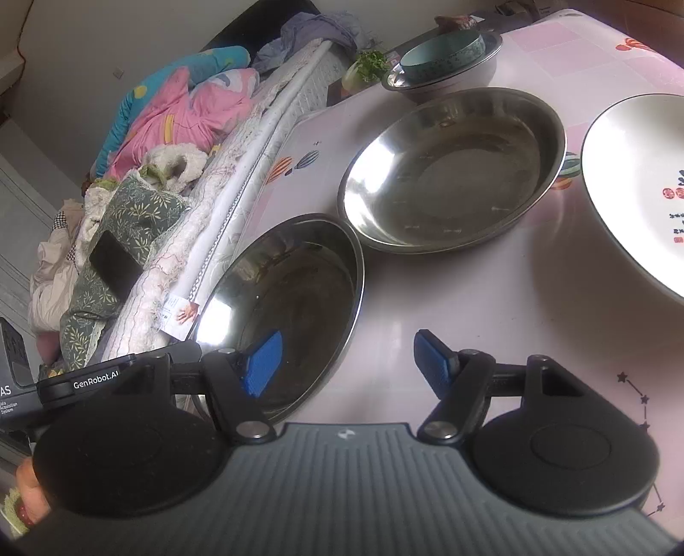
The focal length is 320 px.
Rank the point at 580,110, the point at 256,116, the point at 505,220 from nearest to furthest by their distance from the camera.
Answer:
the point at 505,220, the point at 580,110, the point at 256,116

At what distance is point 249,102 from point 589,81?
937mm

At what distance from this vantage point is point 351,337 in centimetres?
18.5

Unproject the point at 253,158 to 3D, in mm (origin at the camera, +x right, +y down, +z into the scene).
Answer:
(-209, -229, 673)

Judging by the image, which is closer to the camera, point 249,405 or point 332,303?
point 249,405

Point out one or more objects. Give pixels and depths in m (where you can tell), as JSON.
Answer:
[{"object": "shallower steel dish", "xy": [452, 167], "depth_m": 0.269}, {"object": "teal ceramic bowl", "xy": [445, 51]}, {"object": "white printed plate", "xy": [632, 192]}]

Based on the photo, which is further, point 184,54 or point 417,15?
point 184,54

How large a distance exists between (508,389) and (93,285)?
696 mm

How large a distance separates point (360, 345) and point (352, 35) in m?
1.575

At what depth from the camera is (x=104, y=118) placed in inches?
78.72

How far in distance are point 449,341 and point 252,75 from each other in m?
1.288

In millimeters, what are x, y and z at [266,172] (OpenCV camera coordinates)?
(-189, -207, 714)

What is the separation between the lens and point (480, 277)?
0.196 metres

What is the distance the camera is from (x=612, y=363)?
11.5cm

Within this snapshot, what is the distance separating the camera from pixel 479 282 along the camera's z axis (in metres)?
0.195

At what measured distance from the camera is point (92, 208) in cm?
62.6

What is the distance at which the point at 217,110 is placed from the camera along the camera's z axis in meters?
0.840

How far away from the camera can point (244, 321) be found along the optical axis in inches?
12.24
